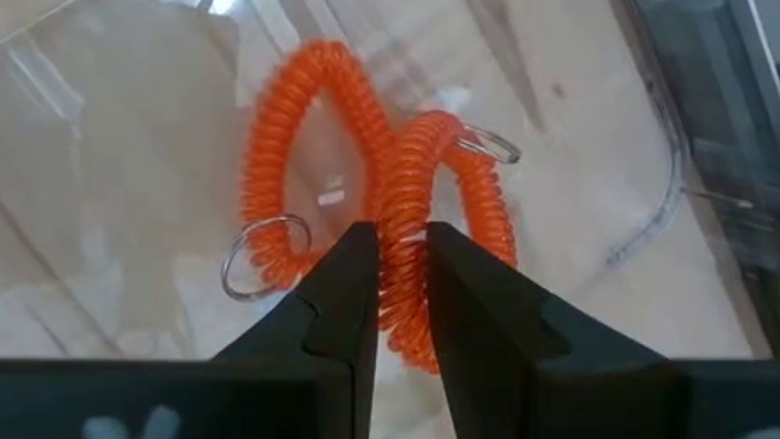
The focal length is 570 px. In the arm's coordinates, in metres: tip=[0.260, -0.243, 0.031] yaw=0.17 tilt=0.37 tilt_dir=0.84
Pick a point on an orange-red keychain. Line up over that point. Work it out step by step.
Orange-red keychain: at (406, 197)
Where the gripper would land: (342, 192)
Gap right in the picture ≈ 0.001 m
Gap up in the picture ≈ 0.007 m
Picture right, in the arm's axes = (cos(yaw), sin(yaw)) = (cos(0.17), sin(0.17)) = (0.986, 0.169)
Picture up, in the arm's axes = (-sin(yaw), cos(yaw)) = (-0.169, 0.986)
Move = gap right × picture right + gap up × picture up = 0.001 × (0.986, 0.169) + 0.007 × (-0.169, 0.986) = (0.000, 0.007) m
Goal = tip + move = (0.260, -0.243) + (0.000, 0.007) = (0.260, -0.236) m
Distance to move = √(0.000² + 0.007²) = 0.007 m
Lined up to begin with (within 0.02 m)? 0.007 < 0.02, so yes
